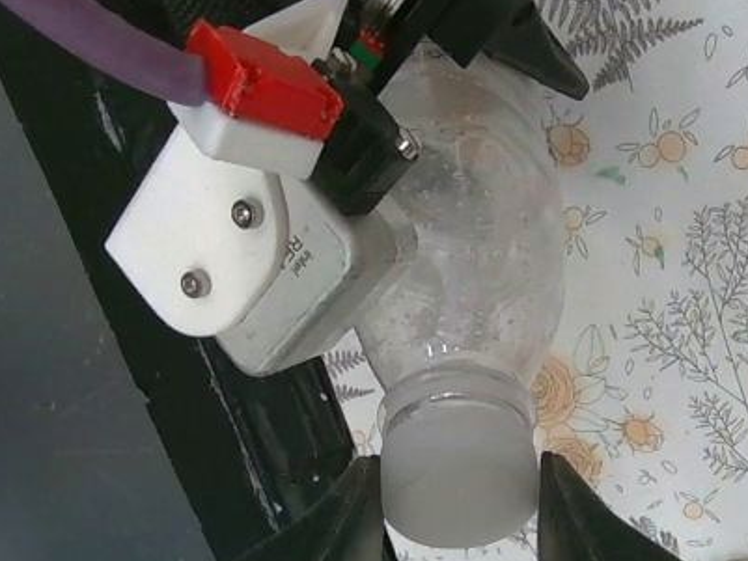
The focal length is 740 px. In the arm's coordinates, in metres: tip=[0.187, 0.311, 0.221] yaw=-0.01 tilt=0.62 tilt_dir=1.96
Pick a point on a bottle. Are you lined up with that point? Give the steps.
Bottle: pixel (456, 340)
Where the gripper would land, going straight down: (463, 471)
Offset right in the picture ≈ -0.011 m
Offset up in the picture ≈ 0.019 m
Picture right, in the arm's axes = (cos(yaw), sin(yaw)) = (cos(-0.01), sin(-0.01)) = (1.000, -0.010)
Picture up, in the arm's axes = (-sin(yaw), cos(yaw)) = (0.010, 1.000)
Move = offset right · picture right + offset up · picture up = -0.011 · (1.000, -0.010) + 0.019 · (0.010, 1.000) = (-0.011, 0.019) m
New position = tip + move = (0.187, 0.311) + (-0.011, 0.019) = (0.176, 0.330) m
Length of the move = √((-0.011)² + 0.019²) = 0.022 m
Lined up (within 0.02 m)? 0.022 ≥ 0.02, so no
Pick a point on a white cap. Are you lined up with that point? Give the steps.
White cap: pixel (459, 457)
Where the gripper would land, going straight down: (463, 471)
Offset right in the picture ≈ 0.002 m
Offset up in the picture ≈ 0.007 m
Picture right, in the arm's axes = (cos(yaw), sin(yaw)) = (cos(-0.01), sin(-0.01)) = (1.000, -0.010)
Picture up, in the arm's axes = (-sin(yaw), cos(yaw)) = (0.010, 1.000)
Move = offset right · picture right + offset up · picture up = 0.002 · (1.000, -0.010) + 0.007 · (0.010, 1.000) = (0.002, 0.007) m
New position = tip + move = (0.187, 0.311) + (0.002, 0.007) = (0.189, 0.318) m
Length of the move = √(0.002² + 0.007²) = 0.007 m
Lined up (within 0.02 m)? 0.007 < 0.02, so yes
